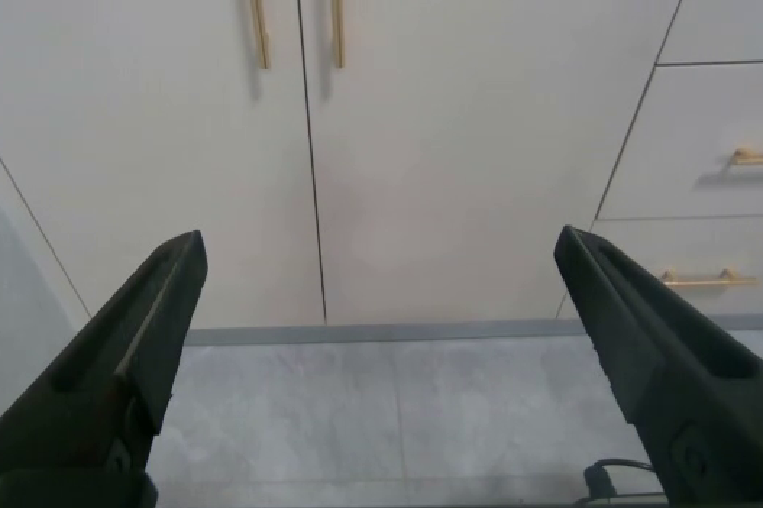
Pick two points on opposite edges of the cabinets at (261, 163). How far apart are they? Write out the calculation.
Real span: about 99.1 cm
Edge pixels: (3, 163), (730, 163)
Span in the image = 730 - 3 = 727 px
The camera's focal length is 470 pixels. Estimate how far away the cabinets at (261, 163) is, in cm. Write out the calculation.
Depth = focal length * real span / span in the image = 470 * 99.1 / 727 = 64.1 cm
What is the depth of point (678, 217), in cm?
71.3
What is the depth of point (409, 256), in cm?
75.0
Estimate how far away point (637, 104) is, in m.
0.584
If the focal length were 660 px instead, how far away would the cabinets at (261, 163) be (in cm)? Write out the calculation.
Depth = focal length * real span / span in the image = 660 * 99.1 / 727 = 90.0 cm
